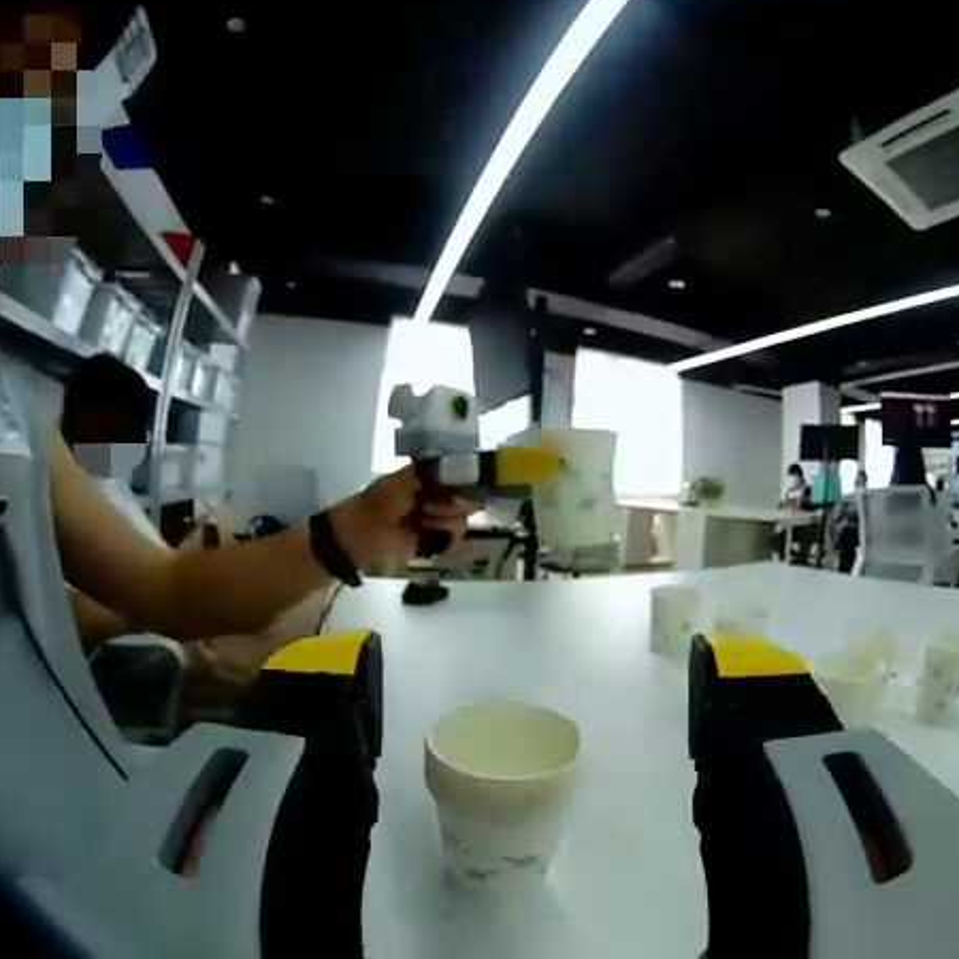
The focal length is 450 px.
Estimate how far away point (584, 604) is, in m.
0.79
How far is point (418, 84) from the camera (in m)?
1.77
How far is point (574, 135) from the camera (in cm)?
216.7
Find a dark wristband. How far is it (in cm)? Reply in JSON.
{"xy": [324, 544], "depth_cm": 38.5}
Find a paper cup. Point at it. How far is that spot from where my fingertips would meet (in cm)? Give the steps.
Where the fingertips would meet: at (565, 618), depth ~ 12.8 cm
Paper cup: at (576, 501), depth ~ 30.3 cm
Forward = object depth - fingertip depth = 30.3 - 12.8 = 17.5 cm
Right of the fingertips ~ 2.2 cm
Down from the fingertips ~ -0.9 cm
Straight-line distance = sqrt(forward**2 + right**2 + down**2) = sqrt(17.5**2 + 2.2**2 + (-0.9)**2) = 17.7 cm
